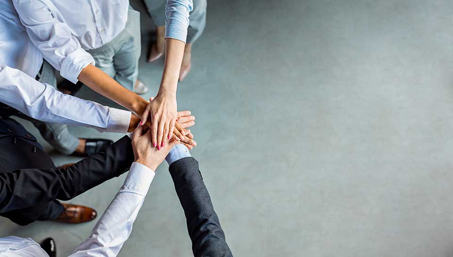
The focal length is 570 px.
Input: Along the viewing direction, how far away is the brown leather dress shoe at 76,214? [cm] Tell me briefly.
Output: The depth is 296 centimetres.
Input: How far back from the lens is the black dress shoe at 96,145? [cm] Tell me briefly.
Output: 317 centimetres.
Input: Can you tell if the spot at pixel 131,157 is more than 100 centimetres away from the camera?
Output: Yes
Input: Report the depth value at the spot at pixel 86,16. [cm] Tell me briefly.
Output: Roughly 251 centimetres.
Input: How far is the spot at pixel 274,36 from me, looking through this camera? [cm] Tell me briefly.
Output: That's 360 centimetres.
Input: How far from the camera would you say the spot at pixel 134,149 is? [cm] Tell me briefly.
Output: Estimated at 232 centimetres.
